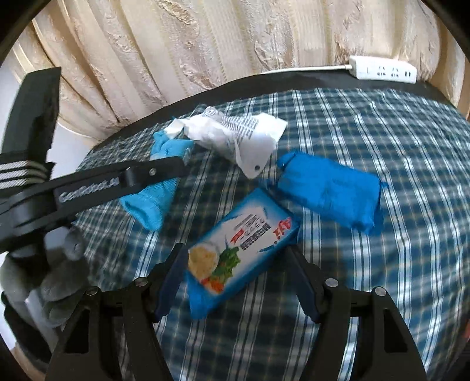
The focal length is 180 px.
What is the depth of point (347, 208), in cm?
10.4
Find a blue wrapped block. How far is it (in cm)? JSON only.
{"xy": [328, 193], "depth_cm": 11.4}
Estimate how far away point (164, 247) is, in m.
0.161
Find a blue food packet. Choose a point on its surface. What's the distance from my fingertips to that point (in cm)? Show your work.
Where the fingertips would meet: at (237, 248), depth ~ 12.9 cm
Blue food packet: at (241, 243), depth ~ 11.7 cm
Ahead = object depth - fingertip depth = 11.7 - 12.9 = -1.2 cm
Right of the fingertips ~ 0.3 cm
Down from the fingertips ~ -0.7 cm
Total distance = sqrt(ahead**2 + right**2 + down**2) = sqrt((-1.2)**2 + 0.3**2 + (-0.7)**2) = 1.4 cm
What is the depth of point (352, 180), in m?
0.112
